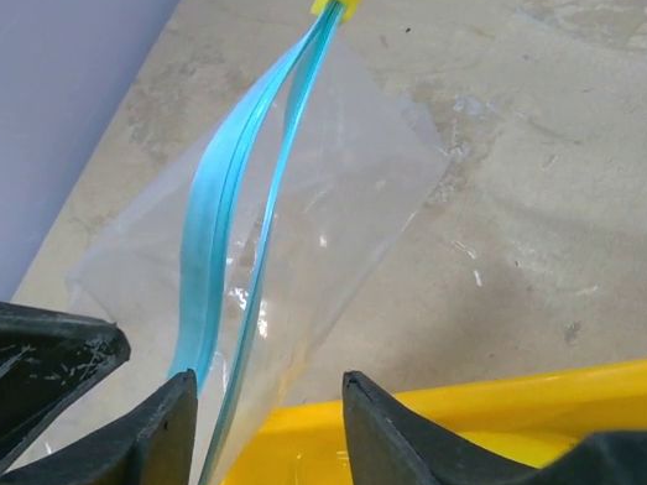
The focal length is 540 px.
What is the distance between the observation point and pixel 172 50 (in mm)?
494

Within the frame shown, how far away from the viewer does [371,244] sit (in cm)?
32.7

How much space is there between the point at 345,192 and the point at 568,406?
183 mm

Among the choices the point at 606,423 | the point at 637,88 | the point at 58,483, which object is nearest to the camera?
the point at 58,483

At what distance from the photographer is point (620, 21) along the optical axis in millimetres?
297

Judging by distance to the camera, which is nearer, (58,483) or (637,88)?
(58,483)

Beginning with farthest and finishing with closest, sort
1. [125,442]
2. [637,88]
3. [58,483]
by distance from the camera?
[637,88], [125,442], [58,483]

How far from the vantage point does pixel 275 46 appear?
42.5 cm

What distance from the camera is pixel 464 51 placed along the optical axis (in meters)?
0.338

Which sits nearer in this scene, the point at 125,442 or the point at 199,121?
the point at 125,442

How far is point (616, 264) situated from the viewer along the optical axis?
263 mm

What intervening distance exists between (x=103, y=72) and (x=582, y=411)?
531 mm

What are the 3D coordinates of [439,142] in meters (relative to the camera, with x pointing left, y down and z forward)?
(-0.068, -0.059, 0.327)

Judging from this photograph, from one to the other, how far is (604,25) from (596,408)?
0.208 meters

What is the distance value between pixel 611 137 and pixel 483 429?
251mm

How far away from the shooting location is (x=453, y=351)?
288 millimetres

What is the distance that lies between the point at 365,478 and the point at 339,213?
9.19 inches

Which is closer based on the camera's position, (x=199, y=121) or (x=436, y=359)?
(x=436, y=359)

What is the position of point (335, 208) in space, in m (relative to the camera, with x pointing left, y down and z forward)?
(-0.007, -0.021, 0.343)

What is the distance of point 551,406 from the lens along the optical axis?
0.675ft

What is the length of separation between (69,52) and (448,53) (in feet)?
1.256

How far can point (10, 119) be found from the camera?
0.501 m

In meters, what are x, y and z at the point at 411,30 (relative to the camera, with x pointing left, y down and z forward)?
(-0.057, -0.141, 0.364)
